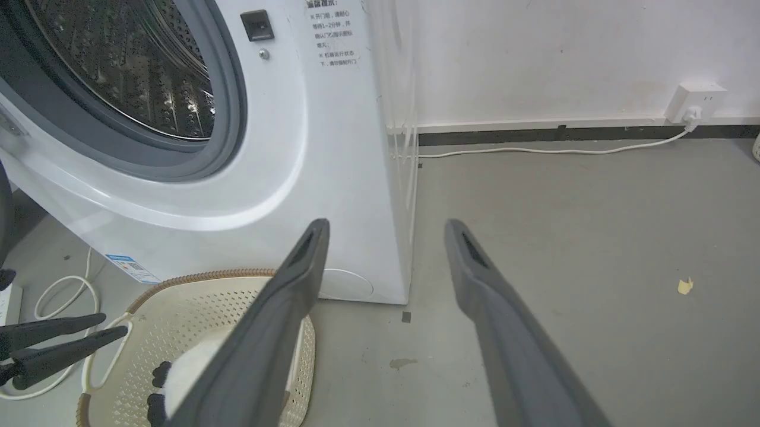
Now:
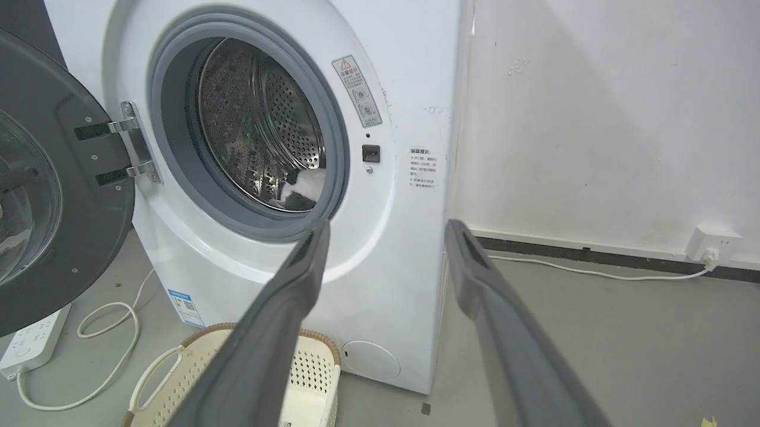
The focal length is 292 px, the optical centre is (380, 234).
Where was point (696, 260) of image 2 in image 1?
[676, 122]
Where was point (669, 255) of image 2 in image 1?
[648, 121]
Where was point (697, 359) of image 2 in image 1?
[674, 226]
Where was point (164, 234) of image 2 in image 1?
[64, 195]
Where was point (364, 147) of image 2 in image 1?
[245, 17]
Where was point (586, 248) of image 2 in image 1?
[562, 125]
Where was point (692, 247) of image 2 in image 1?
[672, 109]
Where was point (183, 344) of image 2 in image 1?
[129, 310]
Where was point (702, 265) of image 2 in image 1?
[682, 127]
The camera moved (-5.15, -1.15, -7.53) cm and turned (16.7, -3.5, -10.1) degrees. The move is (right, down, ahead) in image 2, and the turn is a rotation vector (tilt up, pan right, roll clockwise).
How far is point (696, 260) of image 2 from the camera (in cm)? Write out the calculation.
Match in image 1: (676, 122)
Lens distortion: too large to triangulate
Estimated depth ≈ 77.8 cm
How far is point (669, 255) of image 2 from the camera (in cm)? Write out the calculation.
Match in image 1: (648, 121)
Lens distortion: too large to triangulate
Estimated depth ≈ 79.2 cm
